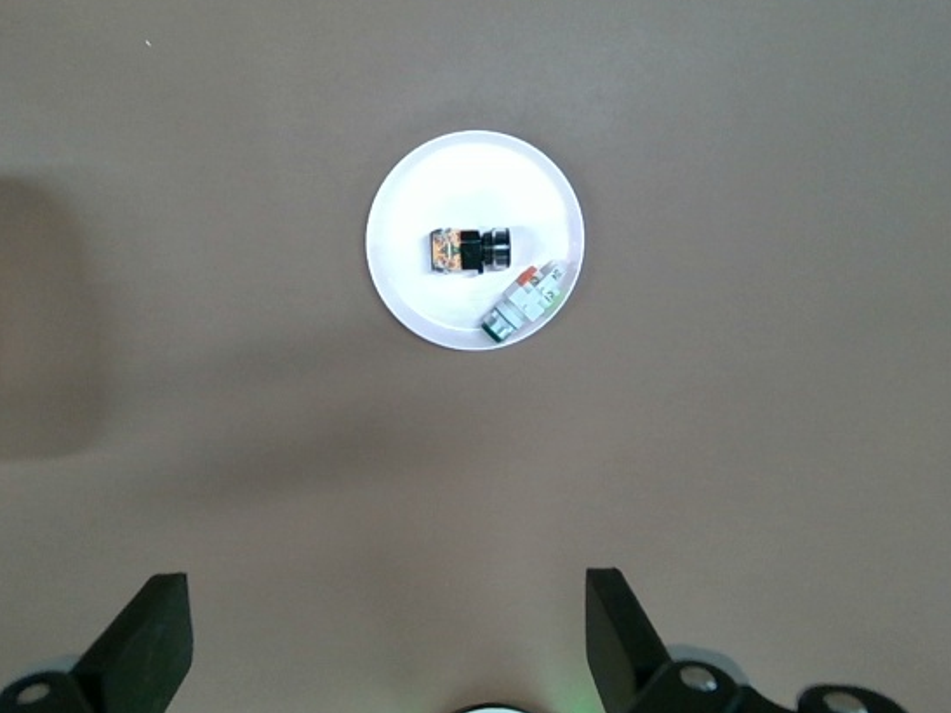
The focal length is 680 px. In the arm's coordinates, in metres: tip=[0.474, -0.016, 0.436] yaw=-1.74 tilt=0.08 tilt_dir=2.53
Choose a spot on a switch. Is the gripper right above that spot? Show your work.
Switch: at (473, 246)
Going straight down, the gripper lands at: (430, 314)
Offset right in the picture: about 0.037 m
Offset up in the picture: about 0.060 m
Picture right, in the arm's axes = (cos(yaw), sin(yaw)) = (cos(-1.74), sin(-1.74)) = (-0.168, -0.986)
Picture up, in the arm's axes = (-sin(yaw), cos(yaw)) = (0.986, -0.168)
Move = offset right * picture right + offset up * picture up = 0.037 * (-0.168, -0.986) + 0.060 * (0.986, -0.168) = (0.053, -0.047) m
Goal = tip + move = (0.474, -0.016) + (0.053, -0.047) = (0.527, -0.063) m
Length of the move = sqrt(0.053^2 + (-0.047)^2) = 0.071 m
Lined up (within 0.02 m)? 0.071 >= 0.02, so no
